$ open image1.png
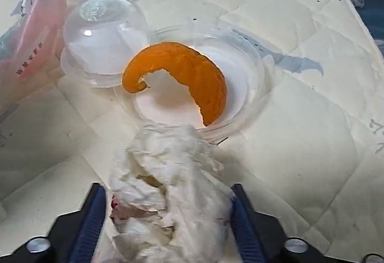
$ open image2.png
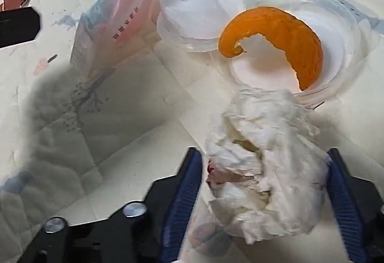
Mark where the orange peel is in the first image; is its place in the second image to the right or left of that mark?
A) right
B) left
A
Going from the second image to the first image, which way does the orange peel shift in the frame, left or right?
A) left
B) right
A
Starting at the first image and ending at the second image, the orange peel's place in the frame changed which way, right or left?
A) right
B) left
A
